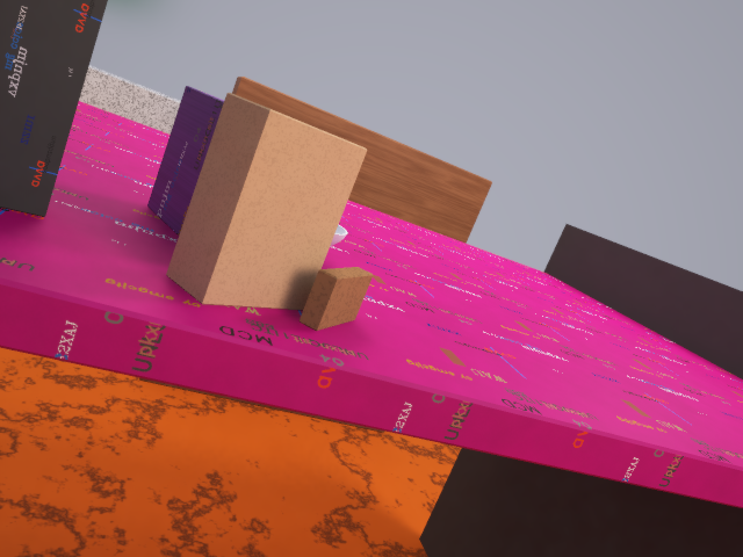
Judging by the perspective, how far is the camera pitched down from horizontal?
11°
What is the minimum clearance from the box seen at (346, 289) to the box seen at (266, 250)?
1 cm
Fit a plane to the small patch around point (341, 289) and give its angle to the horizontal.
90°
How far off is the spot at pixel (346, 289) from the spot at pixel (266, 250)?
5 cm
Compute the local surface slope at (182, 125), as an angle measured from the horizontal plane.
90°
